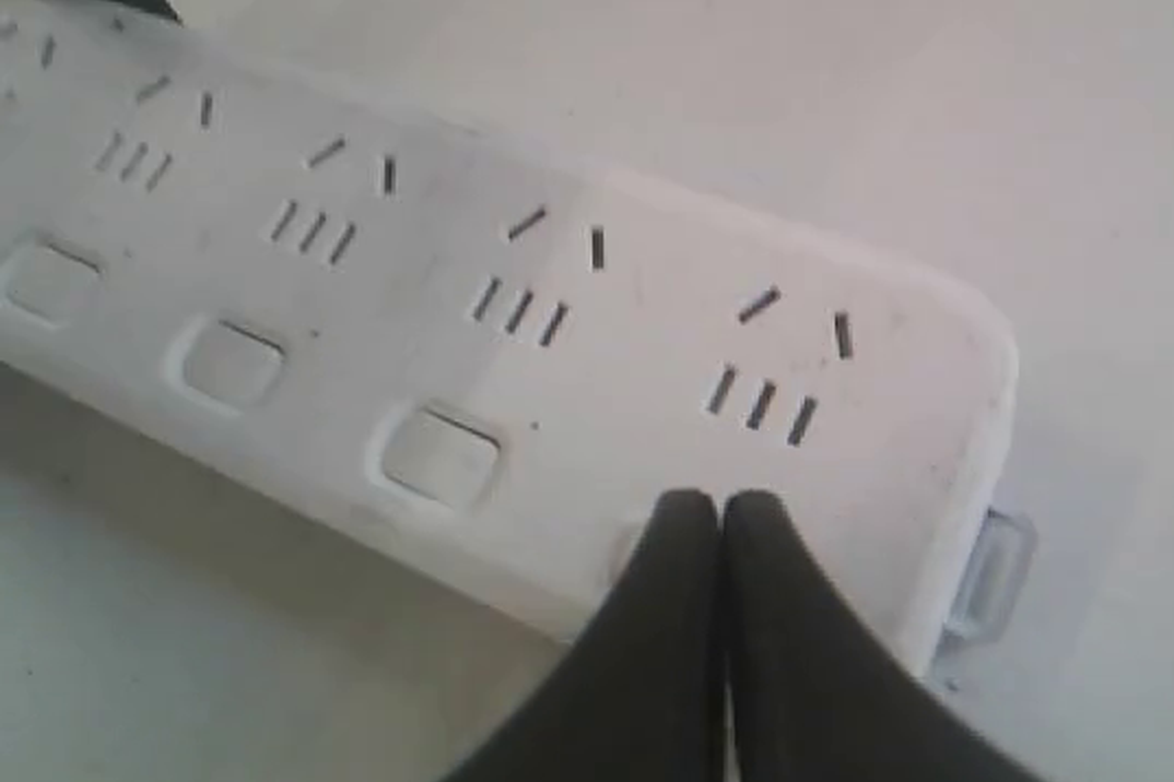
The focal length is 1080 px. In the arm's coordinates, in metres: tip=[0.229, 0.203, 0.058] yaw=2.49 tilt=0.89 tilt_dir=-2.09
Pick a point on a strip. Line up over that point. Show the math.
Strip: pixel (659, 289)
Going straight down, the gripper lands at: (731, 663)
Error right in the image ≈ -0.007 m
Error up in the image ≈ 0.044 m
Image right, in the arm's axes = (cos(yaw), sin(yaw)) = (cos(2.49), sin(2.49)) = (-0.795, 0.606)
Image up, in the arm's axes = (-sin(yaw), cos(yaw)) = (-0.606, -0.795)
Move = error right · image right + error up · image up = -0.007 · (-0.795, 0.606) + 0.044 · (-0.606, -0.795) = (-0.021, -0.039) m
Goal = tip + move = (0.229, 0.203) + (-0.021, -0.039) = (0.208, 0.164) m
Distance to move = √((-0.021)² + (-0.039)²) = 0.044 m
Lined up to begin with (within 0.02 m)? 0.044 ≥ 0.02, so no
